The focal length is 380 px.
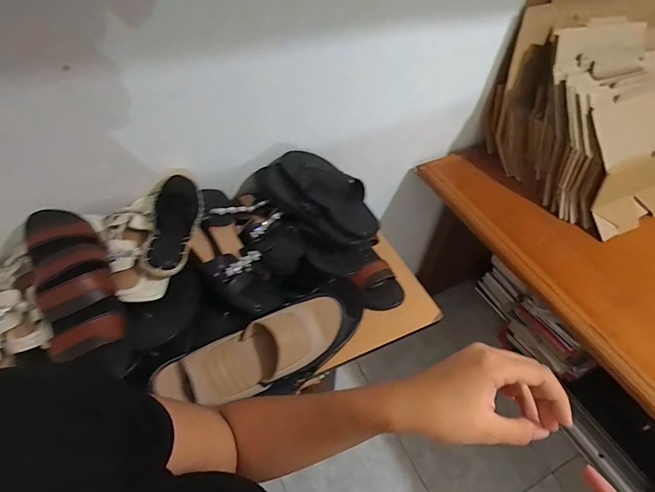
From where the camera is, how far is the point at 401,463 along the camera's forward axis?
49.80 inches

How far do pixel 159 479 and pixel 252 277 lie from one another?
1.367 feet

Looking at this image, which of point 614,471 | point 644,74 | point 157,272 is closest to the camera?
point 157,272

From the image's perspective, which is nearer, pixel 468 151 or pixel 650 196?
pixel 650 196

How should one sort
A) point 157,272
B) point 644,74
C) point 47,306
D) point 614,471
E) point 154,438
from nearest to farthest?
point 47,306 < point 157,272 < point 154,438 < point 644,74 < point 614,471

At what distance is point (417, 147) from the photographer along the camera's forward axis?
1088mm

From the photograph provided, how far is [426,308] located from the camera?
0.765m

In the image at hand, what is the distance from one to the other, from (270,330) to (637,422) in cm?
134.0

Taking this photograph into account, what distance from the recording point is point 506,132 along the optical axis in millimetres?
1014

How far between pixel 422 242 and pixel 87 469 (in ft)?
3.734

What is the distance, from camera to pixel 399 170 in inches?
43.88

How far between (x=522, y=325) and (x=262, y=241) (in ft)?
3.758

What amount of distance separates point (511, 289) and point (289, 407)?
1.445 metres

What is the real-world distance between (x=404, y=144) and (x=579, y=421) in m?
1.120

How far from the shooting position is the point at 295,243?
724mm

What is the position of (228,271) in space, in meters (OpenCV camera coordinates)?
(-0.173, 0.045, 0.658)

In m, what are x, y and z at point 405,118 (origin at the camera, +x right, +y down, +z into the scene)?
(0.213, -0.349, 1.033)

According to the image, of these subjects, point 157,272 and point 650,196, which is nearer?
point 157,272

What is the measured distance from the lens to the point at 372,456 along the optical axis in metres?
1.269

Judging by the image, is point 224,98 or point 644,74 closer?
point 224,98

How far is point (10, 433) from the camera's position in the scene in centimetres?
58.9

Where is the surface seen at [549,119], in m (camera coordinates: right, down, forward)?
(0.530, -0.301, 0.902)

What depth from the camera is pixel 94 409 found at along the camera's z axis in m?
0.648
